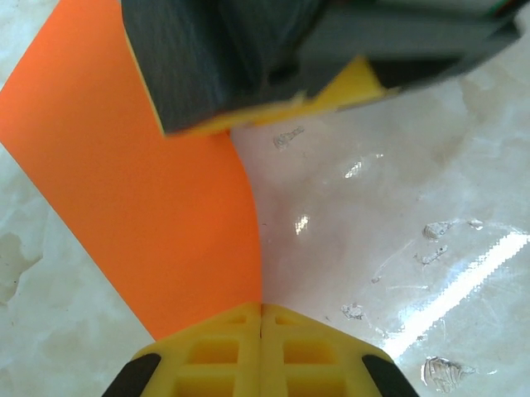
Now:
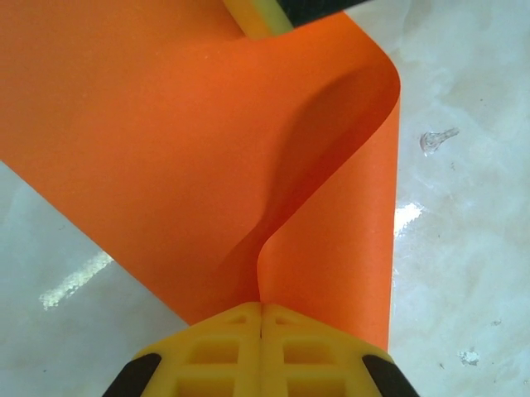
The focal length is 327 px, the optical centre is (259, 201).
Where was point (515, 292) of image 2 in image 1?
[388, 253]
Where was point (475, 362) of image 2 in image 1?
[361, 317]
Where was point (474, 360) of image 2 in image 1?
[359, 314]
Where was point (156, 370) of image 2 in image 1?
on the gripper
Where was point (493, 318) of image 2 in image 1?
[371, 276]
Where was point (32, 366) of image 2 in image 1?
[62, 307]
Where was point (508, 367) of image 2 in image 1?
[396, 322]
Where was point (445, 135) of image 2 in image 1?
[294, 133]
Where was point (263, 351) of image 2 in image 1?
on the gripper
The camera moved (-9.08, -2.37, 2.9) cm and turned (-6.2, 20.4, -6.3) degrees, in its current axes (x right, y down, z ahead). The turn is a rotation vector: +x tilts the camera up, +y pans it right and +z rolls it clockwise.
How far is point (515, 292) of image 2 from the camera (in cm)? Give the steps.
In image 1: (388, 253)
Lens distortion: small
Without the rotation = (388, 253) rotated by (6.2, -20.4, 6.3) degrees = (261, 221)
Parallax in x = 261 − 515 = -254 px
Pixels from centre = 261 − 259 = 2 px
Depth = (focal length × move right − pixels from centre × move ahead) ÷ parallax = (327 × (-9.08) − 2 × 2.9) ÷ (-254) = (-2969.16 − 5.8) ÷ (-254) = -2974.96 ÷ (-254) = 11.7 cm
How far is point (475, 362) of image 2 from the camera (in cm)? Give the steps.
In image 1: (361, 317)
Lens distortion: small
Without the rotation = (361, 317) rotated by (6.2, -20.4, 6.3) degrees = (230, 278)
Parallax in x = 230 − 475 = -245 px
Pixels from centre = 230 − 259 = -29 px
Depth = (focal length × move right − pixels from centre × move ahead) ÷ parallax = (327 × (-9.08) − (-29) × 2.9) ÷ (-245) = (-2969.16 − (-84.1)) ÷ (-245) = -2885.06 ÷ (-245) = 11.8 cm
